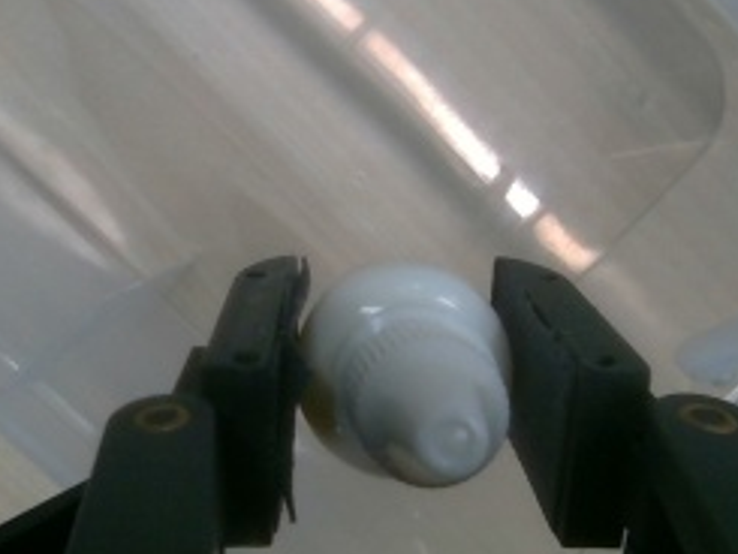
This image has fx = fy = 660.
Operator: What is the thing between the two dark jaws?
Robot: A small white bottle
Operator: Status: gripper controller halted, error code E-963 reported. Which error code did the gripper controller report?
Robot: E-963
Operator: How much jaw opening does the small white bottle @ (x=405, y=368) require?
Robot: Around 26 mm, I'd say.
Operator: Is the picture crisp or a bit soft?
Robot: It is a bit soft and grainy, without much fine detail.
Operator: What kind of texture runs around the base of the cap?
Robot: It has a band of fine raised ridges.
